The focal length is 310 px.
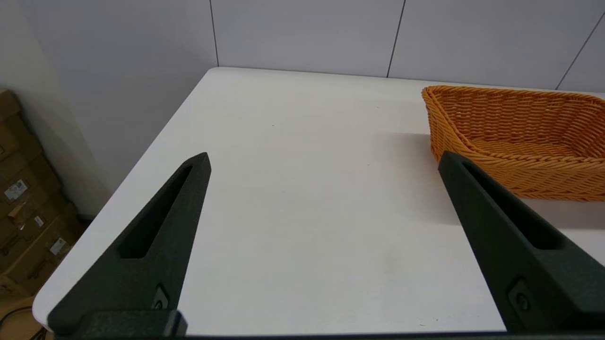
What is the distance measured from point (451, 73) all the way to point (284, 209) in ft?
1.839

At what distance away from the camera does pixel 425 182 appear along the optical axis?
17.07 inches

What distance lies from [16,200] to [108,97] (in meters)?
0.494

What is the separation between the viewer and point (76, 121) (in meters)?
0.830

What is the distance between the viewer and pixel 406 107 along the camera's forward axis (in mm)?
609

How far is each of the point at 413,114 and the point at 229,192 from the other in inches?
15.29

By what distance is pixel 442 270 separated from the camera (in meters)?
0.324

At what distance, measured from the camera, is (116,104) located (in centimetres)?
78.7

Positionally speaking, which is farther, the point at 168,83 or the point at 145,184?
the point at 168,83

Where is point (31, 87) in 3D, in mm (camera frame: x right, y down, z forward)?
(-771, -244, 847)

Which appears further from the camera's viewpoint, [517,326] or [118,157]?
[118,157]

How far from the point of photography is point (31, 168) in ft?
3.154

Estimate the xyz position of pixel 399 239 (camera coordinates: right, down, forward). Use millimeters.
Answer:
(106, 76, 352)

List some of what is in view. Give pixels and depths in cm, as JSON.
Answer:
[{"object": "counter", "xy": [307, 199], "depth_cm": 39.3}, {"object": "orange basket", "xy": [520, 137], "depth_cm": 51.2}]

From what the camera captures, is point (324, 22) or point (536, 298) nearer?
point (536, 298)

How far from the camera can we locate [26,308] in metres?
0.978

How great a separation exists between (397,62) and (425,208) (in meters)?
0.420

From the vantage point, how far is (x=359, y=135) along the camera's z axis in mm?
519
